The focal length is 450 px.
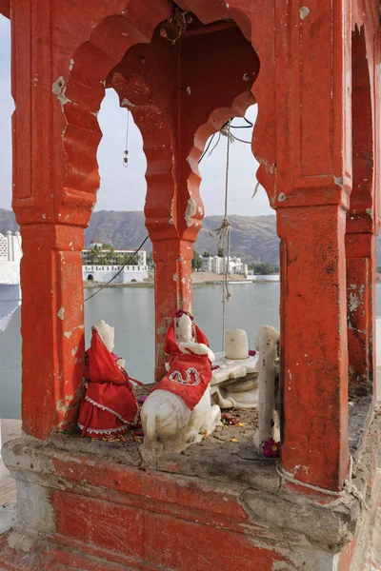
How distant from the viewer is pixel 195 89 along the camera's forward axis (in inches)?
203

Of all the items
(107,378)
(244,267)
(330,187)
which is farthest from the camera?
(244,267)

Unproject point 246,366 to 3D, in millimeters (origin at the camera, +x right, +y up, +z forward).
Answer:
(567, -829, 4609)

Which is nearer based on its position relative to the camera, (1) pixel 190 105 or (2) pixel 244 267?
(1) pixel 190 105

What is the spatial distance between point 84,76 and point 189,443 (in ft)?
9.03

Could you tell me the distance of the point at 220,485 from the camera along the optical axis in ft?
8.89

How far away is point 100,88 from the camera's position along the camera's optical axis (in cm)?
340

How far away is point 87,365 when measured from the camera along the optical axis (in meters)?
3.62

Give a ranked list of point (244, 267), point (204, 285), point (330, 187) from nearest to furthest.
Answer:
point (330, 187)
point (204, 285)
point (244, 267)

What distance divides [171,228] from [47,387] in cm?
237

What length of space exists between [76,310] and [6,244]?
7.58m

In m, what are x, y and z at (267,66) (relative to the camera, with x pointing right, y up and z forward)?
(0.45, 1.29, 2.66)

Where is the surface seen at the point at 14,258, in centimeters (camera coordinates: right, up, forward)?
(-404, 62, 1041)

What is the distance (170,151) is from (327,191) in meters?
2.90

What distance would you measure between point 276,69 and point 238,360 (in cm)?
305

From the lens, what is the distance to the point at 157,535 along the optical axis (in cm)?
296

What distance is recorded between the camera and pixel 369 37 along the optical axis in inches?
149

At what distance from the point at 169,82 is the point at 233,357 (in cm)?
314

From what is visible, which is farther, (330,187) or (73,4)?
(73,4)

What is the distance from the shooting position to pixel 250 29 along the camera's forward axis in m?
2.83

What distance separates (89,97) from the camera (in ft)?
11.1

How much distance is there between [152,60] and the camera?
4.75 meters

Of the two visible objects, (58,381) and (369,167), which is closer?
(58,381)
